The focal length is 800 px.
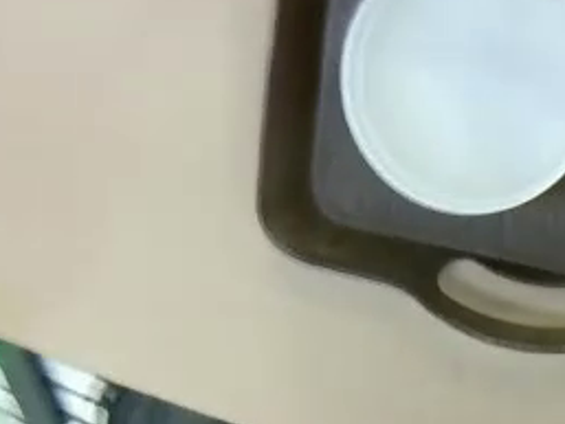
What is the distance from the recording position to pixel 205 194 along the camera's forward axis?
47.1cm

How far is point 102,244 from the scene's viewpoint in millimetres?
521

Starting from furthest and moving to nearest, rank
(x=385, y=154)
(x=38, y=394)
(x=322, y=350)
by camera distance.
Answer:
(x=38, y=394) > (x=322, y=350) > (x=385, y=154)

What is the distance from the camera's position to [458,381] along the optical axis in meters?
0.412

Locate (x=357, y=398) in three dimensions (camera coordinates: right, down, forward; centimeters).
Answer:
(4.1, 10.6, 44.6)

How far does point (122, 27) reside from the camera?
0.480 m

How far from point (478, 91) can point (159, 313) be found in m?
0.254

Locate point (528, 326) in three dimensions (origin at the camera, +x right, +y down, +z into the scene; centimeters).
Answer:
(11.4, 5.3, 35.5)

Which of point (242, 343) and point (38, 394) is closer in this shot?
point (242, 343)

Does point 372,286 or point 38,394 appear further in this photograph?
point 38,394

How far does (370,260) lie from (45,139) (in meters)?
0.253

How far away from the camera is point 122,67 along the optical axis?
1.589ft

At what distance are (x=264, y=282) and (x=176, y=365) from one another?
3.75 inches

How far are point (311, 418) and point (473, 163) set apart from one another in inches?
7.54

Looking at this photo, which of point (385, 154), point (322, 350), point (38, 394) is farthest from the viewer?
point (38, 394)

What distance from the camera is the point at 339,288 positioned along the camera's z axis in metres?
0.438

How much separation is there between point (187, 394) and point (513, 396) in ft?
0.711

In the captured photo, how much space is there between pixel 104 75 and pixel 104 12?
0.131 feet

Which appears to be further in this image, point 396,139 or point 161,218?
point 161,218

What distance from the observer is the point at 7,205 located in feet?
1.845

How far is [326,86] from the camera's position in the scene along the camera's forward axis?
1.370 feet

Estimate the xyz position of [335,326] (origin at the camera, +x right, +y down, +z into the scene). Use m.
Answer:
(0.029, 0.064, 0.444)

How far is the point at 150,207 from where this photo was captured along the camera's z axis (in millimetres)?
495
